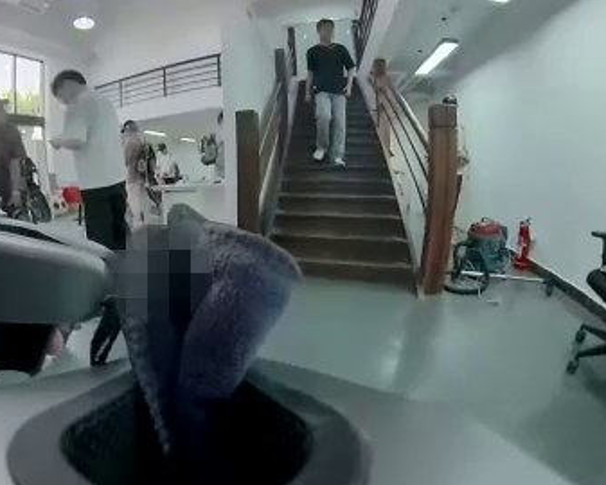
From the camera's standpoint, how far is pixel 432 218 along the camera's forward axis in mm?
1933

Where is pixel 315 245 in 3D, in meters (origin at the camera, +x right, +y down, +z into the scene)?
(0.108, 0.023, 2.385)

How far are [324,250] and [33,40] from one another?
8469 mm

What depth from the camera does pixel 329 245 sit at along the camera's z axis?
7.814ft

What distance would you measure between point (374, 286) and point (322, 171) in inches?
60.97

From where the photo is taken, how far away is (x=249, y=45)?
2.230m

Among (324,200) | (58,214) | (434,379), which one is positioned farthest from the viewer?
(58,214)

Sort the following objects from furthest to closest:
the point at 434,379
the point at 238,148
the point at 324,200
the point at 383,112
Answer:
1. the point at 383,112
2. the point at 324,200
3. the point at 238,148
4. the point at 434,379

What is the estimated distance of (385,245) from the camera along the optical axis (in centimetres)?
234.8

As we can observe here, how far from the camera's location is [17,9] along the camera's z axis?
2.406m

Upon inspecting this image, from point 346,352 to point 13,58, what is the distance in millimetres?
8819

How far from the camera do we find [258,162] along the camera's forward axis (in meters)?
2.028

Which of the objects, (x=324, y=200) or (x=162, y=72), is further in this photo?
(x=162, y=72)

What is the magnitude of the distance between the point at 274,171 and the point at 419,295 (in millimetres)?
1950

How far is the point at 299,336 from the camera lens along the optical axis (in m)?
1.476

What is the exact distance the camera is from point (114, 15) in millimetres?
4479

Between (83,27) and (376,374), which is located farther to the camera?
(83,27)

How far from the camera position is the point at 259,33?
264.3 centimetres

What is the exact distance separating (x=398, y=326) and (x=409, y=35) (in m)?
3.469

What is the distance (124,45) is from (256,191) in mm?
6929

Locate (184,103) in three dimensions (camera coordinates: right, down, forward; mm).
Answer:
(-2648, -3383, 5574)

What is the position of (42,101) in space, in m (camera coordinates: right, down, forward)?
(-6.632, -3.885, 4.421)

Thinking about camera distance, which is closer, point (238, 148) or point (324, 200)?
point (238, 148)
